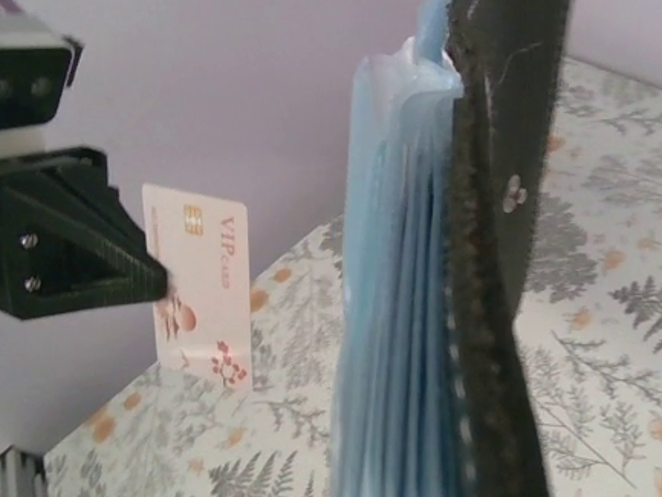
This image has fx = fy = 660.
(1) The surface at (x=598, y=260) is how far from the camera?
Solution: 499 millimetres.
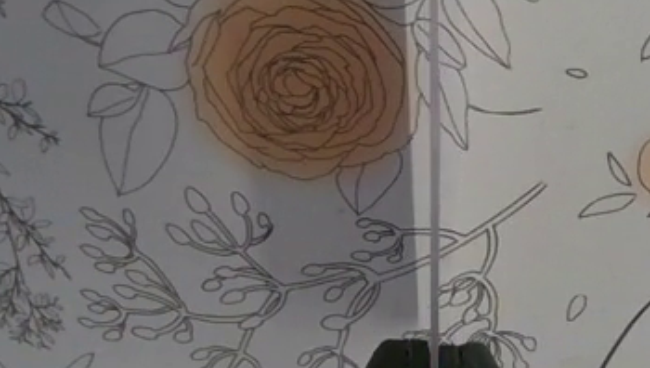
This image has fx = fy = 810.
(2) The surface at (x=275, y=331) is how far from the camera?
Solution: 173 millimetres.
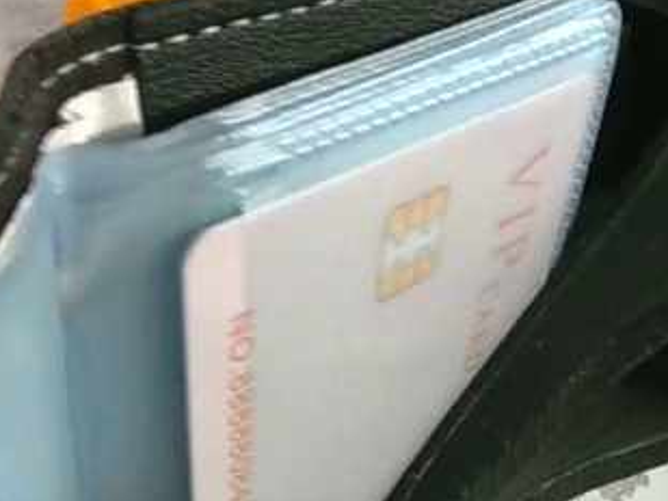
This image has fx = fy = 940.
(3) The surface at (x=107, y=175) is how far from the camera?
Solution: 73 millimetres.
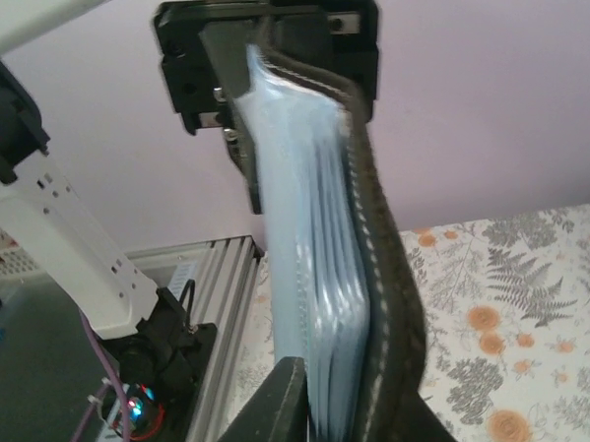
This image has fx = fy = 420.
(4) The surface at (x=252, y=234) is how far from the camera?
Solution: 807 millimetres.
